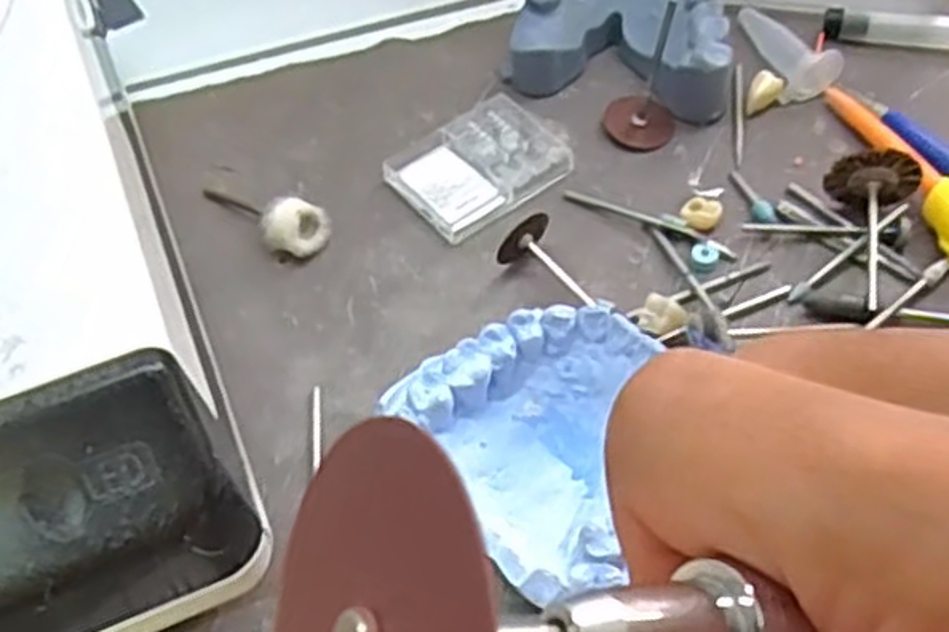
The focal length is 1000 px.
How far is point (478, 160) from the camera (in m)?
0.28
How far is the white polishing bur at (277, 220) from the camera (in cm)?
27.9
